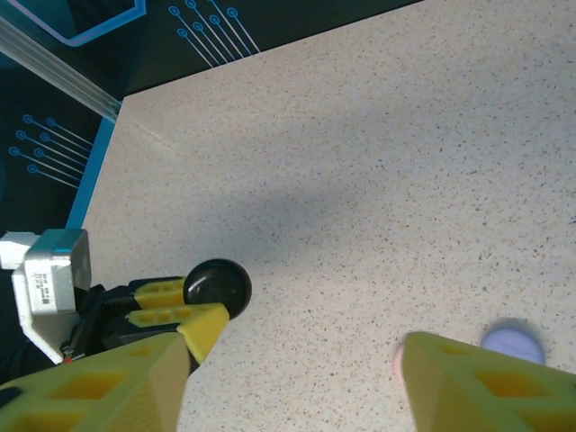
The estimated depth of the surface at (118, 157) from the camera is 0.736 m.
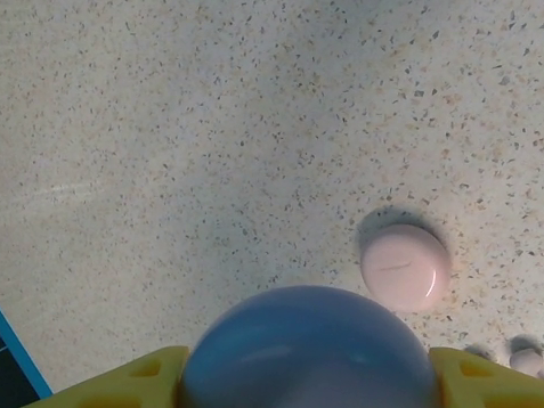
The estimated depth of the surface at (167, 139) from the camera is 0.339 m.
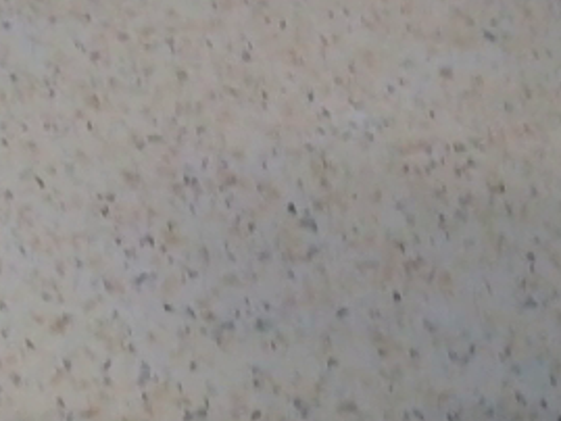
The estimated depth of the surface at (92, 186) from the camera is 0.228 m.
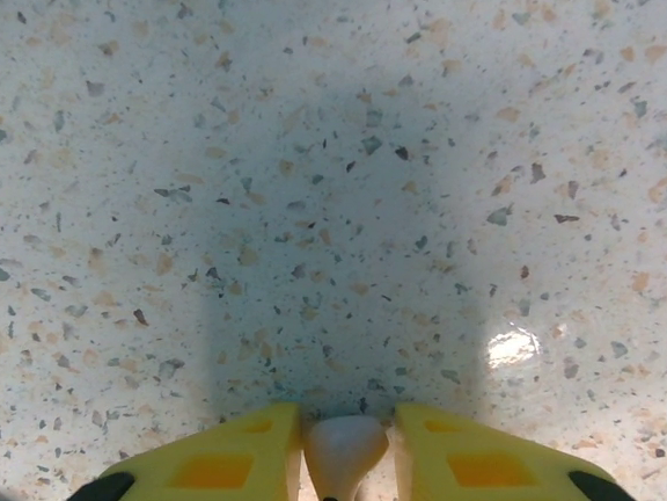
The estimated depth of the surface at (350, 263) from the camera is 0.085 m.
